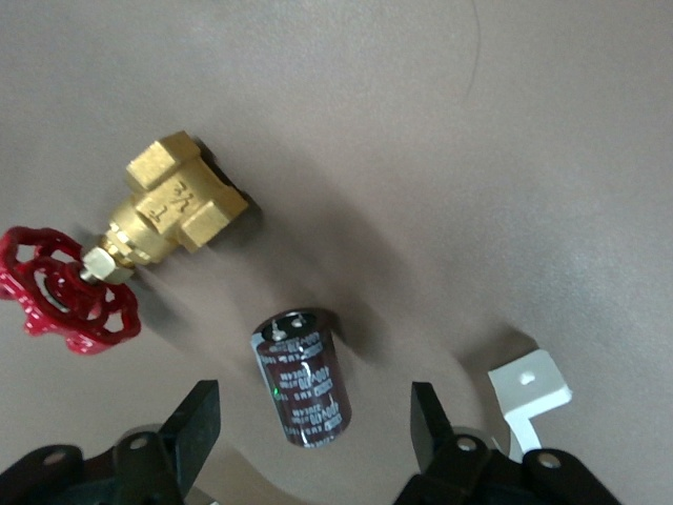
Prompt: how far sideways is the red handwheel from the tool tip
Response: It's 7.9 centimetres to the left.

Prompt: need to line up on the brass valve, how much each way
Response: Just 4.1 centimetres to the left and 8.1 centimetres up.

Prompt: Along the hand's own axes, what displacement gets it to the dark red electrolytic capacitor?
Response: 0.3 centimetres to the left, 1.9 centimetres up and 1.6 centimetres back from the fingertips.

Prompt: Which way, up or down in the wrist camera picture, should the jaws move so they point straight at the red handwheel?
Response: Up, in the image.

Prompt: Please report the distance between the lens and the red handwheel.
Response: Its depth is about 13.1 centimetres.

